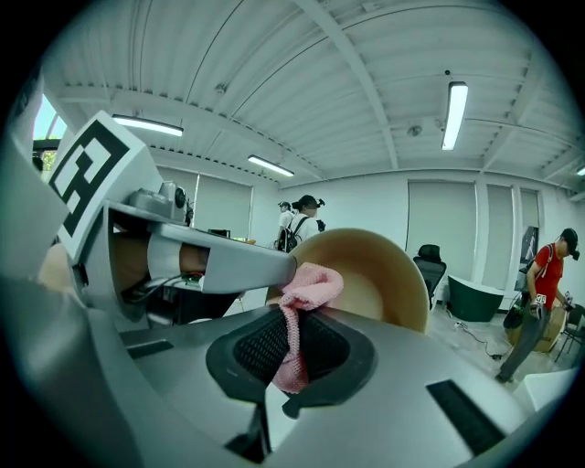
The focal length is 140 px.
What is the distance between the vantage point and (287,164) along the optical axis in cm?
333.4

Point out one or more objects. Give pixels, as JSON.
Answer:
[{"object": "pink cloth", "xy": [309, 285]}]

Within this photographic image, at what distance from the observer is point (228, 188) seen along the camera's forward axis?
150.19 inches

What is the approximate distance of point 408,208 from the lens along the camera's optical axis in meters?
2.41

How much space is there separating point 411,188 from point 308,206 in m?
2.71

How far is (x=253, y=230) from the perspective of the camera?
443.4 cm

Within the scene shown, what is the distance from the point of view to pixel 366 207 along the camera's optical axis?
2.97 m

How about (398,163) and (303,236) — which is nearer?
(303,236)

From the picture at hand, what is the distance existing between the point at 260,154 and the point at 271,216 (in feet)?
7.16

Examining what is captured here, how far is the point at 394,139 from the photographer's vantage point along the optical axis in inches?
69.30

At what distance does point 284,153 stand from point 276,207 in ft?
7.84

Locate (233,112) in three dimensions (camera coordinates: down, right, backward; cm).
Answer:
(-183.8, -94.5, -158.2)

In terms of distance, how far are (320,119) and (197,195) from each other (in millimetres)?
3520

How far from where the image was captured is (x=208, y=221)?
3570 mm

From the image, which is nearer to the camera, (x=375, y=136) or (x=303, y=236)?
(x=303, y=236)

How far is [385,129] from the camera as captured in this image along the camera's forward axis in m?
1.44

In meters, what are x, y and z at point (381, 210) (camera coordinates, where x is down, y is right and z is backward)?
(-0.522, 1.905, -2.765)

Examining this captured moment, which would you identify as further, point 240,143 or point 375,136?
point 240,143
